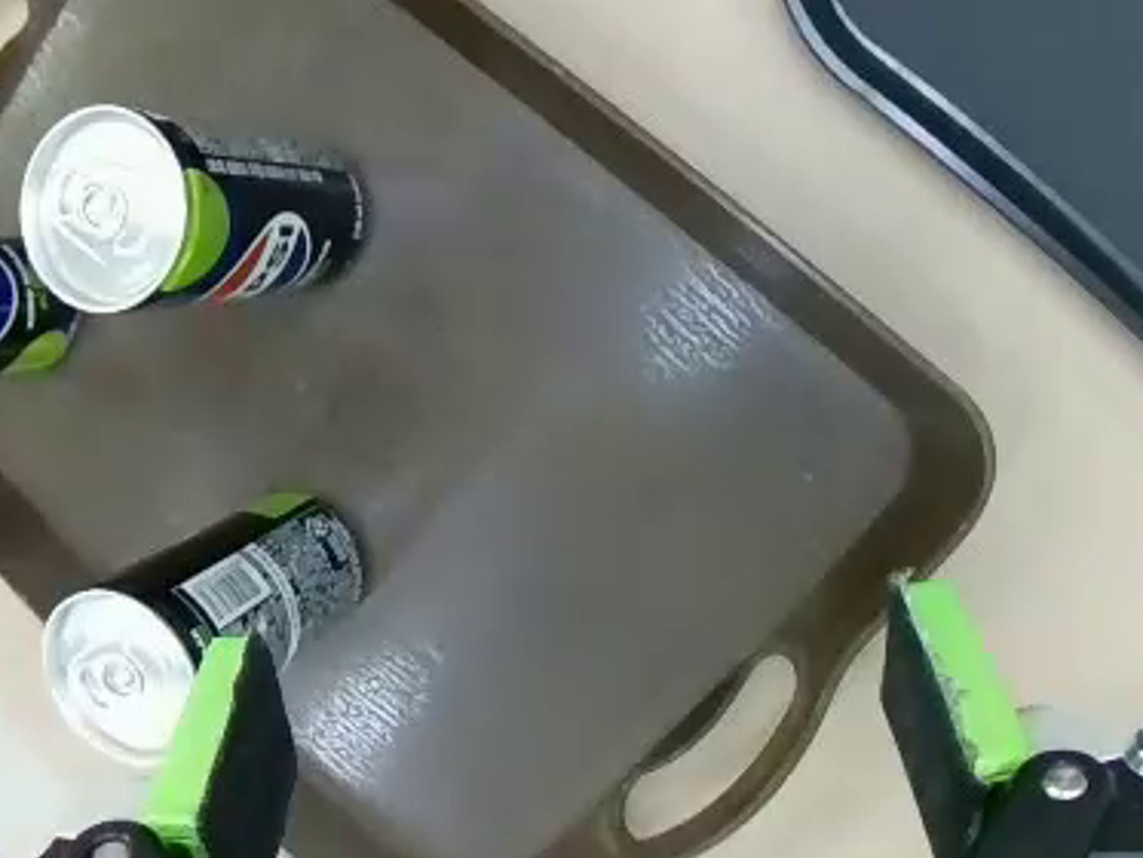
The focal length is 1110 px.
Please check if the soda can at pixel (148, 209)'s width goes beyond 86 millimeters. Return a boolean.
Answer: False
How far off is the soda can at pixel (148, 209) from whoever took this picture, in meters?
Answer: Approximately 0.261 meters.
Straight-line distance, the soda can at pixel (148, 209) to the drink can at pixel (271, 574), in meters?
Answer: Somewhere around 0.120 meters.
